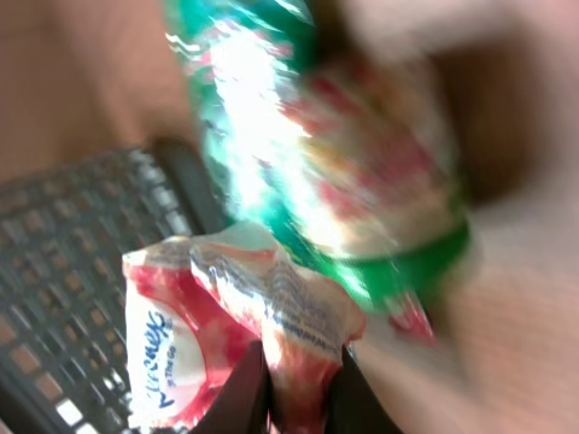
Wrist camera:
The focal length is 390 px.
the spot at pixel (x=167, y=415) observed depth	4.0 in
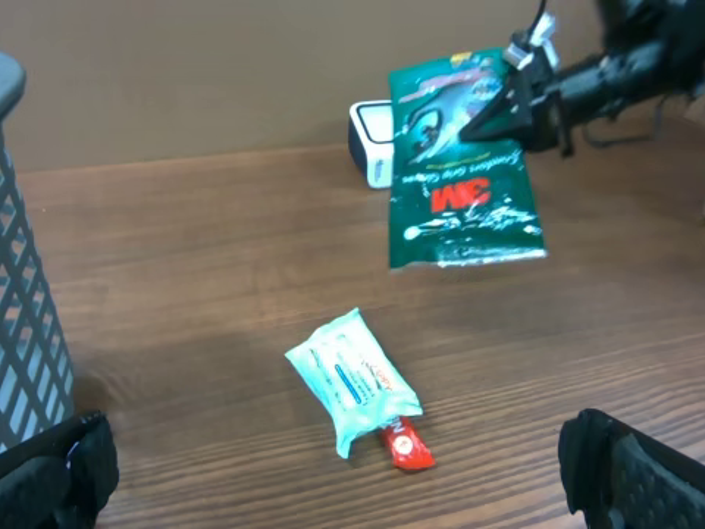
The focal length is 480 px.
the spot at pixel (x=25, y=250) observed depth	11.8 in
